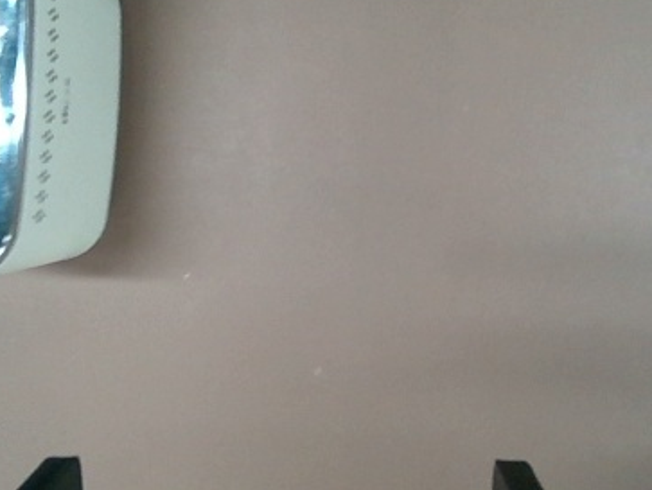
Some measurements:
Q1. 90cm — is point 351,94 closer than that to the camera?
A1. Yep

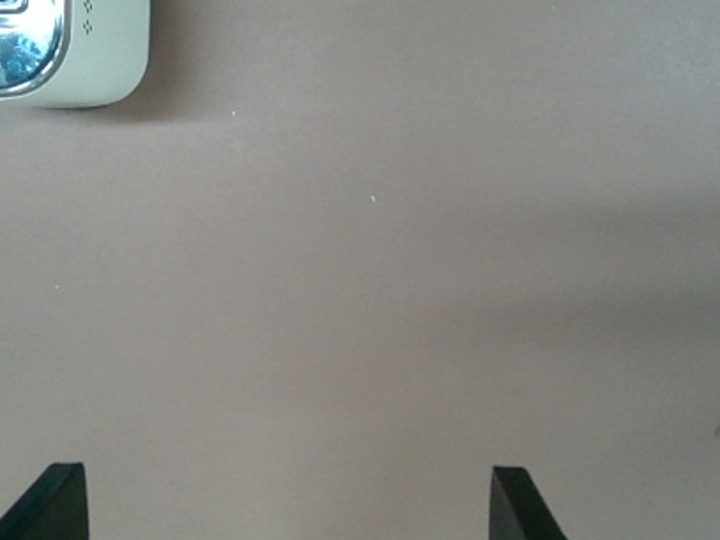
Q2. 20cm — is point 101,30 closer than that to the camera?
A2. Nope

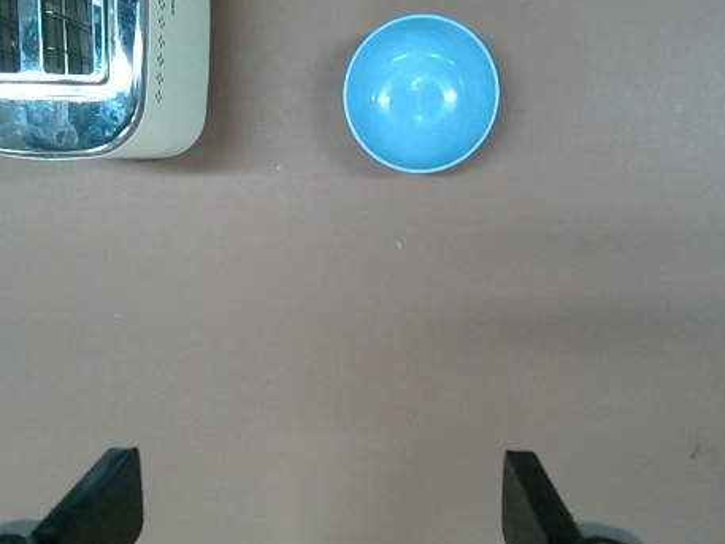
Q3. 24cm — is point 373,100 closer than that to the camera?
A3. Nope

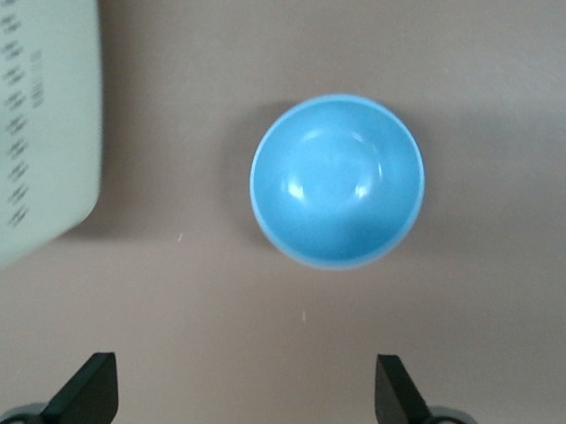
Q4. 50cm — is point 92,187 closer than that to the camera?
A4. Yep

